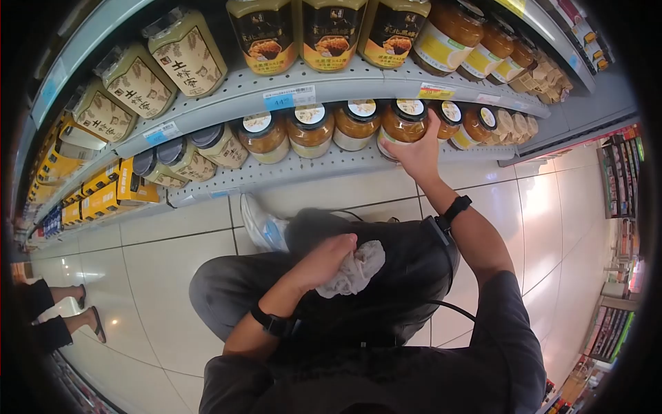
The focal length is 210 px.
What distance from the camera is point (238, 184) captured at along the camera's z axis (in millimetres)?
491

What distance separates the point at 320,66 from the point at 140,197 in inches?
20.18

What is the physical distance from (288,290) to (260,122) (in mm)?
297

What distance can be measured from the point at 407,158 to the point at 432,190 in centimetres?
8.1

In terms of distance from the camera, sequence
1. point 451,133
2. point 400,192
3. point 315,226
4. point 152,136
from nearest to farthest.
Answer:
point 152,136, point 451,133, point 315,226, point 400,192

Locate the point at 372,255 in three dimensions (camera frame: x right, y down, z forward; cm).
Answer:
(7.3, 7.9, 35.3)

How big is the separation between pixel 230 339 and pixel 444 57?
611mm

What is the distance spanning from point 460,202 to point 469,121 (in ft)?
0.823

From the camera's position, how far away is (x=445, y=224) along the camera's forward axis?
357 millimetres

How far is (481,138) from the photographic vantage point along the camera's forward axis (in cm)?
42.4

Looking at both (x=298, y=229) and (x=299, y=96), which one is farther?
(x=298, y=229)

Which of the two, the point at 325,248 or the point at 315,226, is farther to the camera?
the point at 315,226

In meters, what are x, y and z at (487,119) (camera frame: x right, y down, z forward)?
(0.390, -0.220, 0.379)

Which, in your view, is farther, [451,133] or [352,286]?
[451,133]

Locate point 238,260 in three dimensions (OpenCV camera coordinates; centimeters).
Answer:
(-20.1, 11.4, 42.8)

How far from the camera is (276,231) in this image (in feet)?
1.777

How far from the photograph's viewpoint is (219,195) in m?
0.493

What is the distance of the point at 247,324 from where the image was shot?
32.2 cm

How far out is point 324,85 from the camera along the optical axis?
0.929 feet

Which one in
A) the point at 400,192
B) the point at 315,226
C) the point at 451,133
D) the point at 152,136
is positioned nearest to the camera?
the point at 152,136

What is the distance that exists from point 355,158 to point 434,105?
0.232 m

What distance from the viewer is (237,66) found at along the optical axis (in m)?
0.268

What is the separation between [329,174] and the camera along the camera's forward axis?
52.0 centimetres
